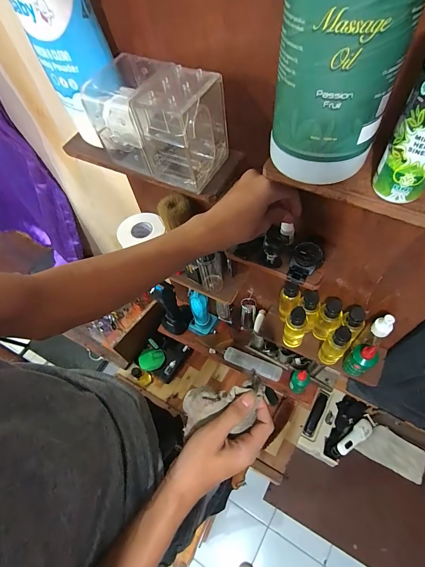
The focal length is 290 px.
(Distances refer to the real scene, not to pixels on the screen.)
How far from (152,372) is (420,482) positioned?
34.25 inches

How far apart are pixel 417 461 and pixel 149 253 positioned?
0.994 m

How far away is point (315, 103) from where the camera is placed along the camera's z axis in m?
0.210

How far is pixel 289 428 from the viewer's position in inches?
30.11

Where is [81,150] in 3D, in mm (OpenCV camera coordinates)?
(-175, -175, 427)

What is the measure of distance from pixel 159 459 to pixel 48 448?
0.156 m

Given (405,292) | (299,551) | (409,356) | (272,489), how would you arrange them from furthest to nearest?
(299,551)
(272,489)
(409,356)
(405,292)

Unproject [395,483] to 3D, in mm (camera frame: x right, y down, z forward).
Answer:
(567, 624, 817)

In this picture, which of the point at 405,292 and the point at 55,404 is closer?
the point at 55,404

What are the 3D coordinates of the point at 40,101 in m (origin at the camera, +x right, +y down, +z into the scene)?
(-0.300, -0.313, 0.566)

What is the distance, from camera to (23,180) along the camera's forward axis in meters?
0.770

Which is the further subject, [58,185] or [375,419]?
[375,419]

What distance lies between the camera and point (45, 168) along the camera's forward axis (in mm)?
710

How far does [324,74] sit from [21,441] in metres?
0.347

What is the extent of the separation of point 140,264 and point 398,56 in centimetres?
27.2

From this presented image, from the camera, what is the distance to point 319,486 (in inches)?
33.88

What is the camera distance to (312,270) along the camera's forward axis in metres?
0.384

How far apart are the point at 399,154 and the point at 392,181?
2.0 centimetres

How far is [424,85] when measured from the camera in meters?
0.186

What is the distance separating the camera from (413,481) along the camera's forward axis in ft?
2.606

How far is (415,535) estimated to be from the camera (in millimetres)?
702

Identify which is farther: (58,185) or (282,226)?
(58,185)

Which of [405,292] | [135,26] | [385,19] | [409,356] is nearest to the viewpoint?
[385,19]
